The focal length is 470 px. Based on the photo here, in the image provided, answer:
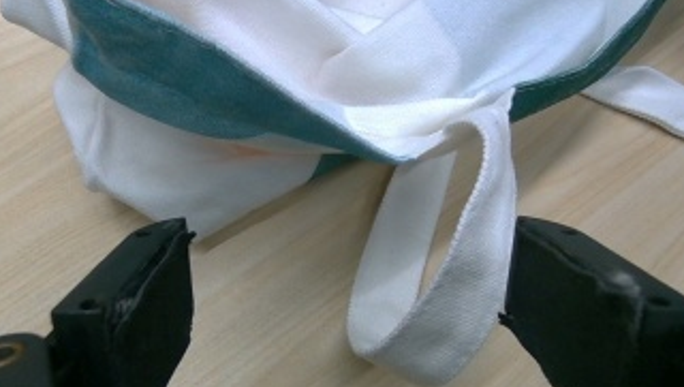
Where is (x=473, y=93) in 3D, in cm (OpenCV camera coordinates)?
(4.7, -3.6, 17.1)

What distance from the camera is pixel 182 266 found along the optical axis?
91 mm

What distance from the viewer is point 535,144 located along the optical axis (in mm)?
203

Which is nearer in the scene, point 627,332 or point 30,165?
point 627,332

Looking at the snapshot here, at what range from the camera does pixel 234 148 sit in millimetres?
170

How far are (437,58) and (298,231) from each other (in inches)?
3.15

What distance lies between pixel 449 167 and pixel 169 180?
110 mm

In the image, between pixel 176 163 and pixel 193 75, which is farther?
pixel 176 163

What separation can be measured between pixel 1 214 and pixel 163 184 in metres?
0.069

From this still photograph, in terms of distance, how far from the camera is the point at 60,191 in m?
0.178

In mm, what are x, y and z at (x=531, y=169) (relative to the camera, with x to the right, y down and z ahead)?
(78, -10, 198)

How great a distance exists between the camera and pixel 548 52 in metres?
0.183

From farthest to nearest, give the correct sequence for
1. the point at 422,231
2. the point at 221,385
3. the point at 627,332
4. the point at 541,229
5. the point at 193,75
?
the point at 422,231, the point at 221,385, the point at 193,75, the point at 541,229, the point at 627,332

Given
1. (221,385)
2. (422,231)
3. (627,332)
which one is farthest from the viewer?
(422,231)

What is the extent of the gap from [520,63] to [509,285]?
0.098m

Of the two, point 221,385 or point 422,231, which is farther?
point 422,231

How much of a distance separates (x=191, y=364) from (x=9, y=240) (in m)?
0.087

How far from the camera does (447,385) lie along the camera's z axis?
15.8 centimetres

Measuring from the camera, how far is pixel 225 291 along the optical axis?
16.6 centimetres

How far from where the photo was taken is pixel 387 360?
0.126m

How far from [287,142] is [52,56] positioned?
0.139 meters

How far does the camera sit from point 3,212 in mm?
172

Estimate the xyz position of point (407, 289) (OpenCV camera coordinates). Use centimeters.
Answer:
(2.3, 3.4, 16.4)
